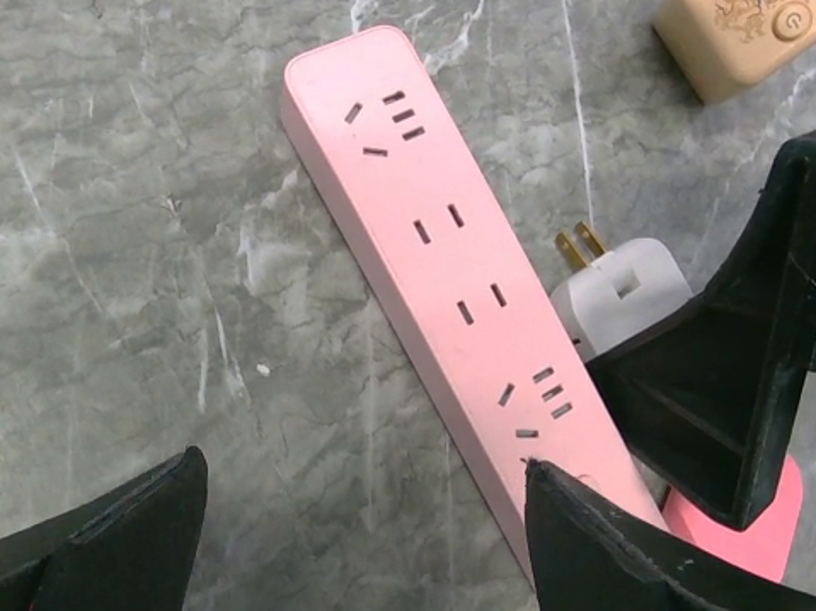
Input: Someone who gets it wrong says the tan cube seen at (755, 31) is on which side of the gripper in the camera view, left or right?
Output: Left
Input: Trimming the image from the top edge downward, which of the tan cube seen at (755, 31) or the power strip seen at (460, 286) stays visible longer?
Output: The power strip
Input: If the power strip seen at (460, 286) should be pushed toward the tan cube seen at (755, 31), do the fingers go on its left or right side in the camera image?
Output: Left
